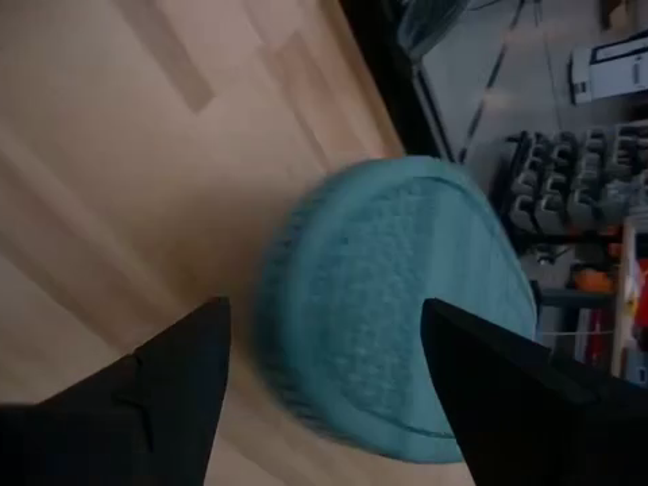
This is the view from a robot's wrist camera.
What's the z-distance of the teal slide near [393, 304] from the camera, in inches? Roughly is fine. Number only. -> 5
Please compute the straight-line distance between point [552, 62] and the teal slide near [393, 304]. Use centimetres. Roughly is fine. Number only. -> 525
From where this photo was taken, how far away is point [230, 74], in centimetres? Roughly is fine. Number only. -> 16
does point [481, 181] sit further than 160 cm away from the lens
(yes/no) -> Yes
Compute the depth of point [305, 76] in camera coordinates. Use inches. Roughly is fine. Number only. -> 8
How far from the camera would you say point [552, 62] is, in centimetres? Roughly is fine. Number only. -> 452
